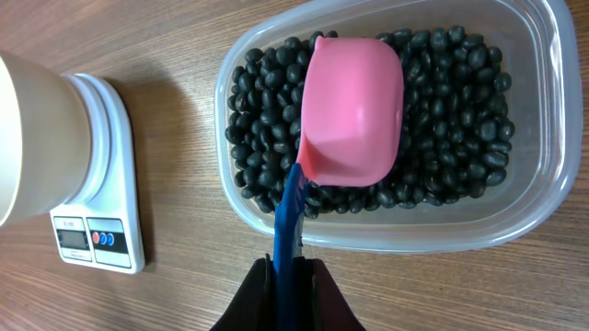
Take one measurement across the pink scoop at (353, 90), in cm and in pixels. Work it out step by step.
True size: about 6.2 cm
Edges: (344, 184), (359, 39)
Size in the image = sqrt((359 - 344)^2 + (184 - 39)^2) = 146 px
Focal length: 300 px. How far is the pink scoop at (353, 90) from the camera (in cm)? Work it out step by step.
Depth = focal length * true size / size in the image = 300 * 6.2 / 146 = 12.7 cm
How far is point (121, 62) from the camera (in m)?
0.325
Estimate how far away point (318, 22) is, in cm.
14.6
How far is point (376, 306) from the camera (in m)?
0.210
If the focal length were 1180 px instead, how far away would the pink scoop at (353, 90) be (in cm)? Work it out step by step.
Depth = focal length * true size / size in the image = 1180 * 6.2 / 146 = 50.1 cm
